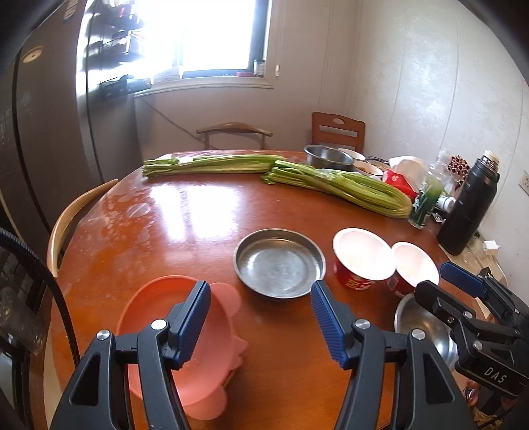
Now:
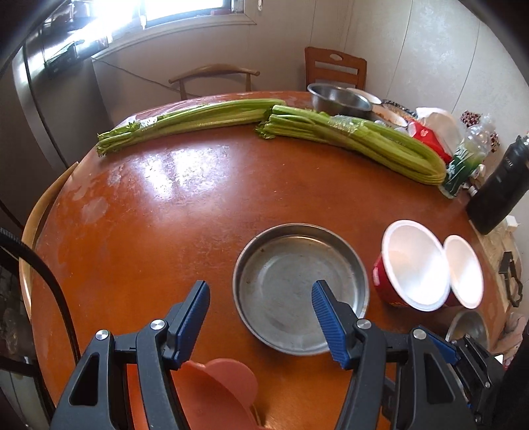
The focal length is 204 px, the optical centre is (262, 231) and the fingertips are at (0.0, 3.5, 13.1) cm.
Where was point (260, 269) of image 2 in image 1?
[252, 255]
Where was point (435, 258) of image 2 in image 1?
[382, 253]
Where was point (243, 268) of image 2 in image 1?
[240, 254]
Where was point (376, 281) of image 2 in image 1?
[335, 269]
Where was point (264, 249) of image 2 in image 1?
[254, 245]
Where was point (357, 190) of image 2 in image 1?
[330, 218]
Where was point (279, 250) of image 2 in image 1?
[266, 246]
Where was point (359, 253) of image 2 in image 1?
[322, 251]
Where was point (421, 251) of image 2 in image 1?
[370, 248]
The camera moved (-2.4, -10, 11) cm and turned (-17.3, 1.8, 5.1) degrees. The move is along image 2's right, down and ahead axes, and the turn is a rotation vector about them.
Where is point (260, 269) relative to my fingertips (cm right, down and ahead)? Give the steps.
Match in image 1: (252, 255)
Lens distortion: small
Without the rotation = (252, 255) rotated by (17.3, -1.8, -5.1) degrees = (245, 194)
Parallax in y = 194 - 269 = -75 px
Pixels from centre = 194 - 231 = -37 px
Depth = (focal length * move down - pixels from centre * move ahead) / parallax = (204 * (-10) - (-37) * 11) / (-75) = (-2040 - (-407)) / (-75) = -1633 / (-75) = 21.8 cm
Right of the camera: about -0.2 cm
Down from the camera: about 4.2 cm
Offset = (right, down, depth) - fingertips = (-0.2, 4.2, 21.8) - (0.0, 3.5, 13.1) = (-0.2, 0.7, 8.7) cm
If I closed now, would that point be between the fingertips? no
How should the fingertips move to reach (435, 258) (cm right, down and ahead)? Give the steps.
Match in image 1: (382, 253)
Lens distortion: too large to triangulate
Estimated depth: about 18.2 cm
Right of the camera: about 21.3 cm
Down from the camera: about 3.4 cm
Offset = (right, down, depth) - fingertips = (21.3, 3.4, 18.2) - (0.0, 3.5, 13.1) = (21.3, -0.1, 5.1) cm
If I closed now, would that point be between the fingertips? no
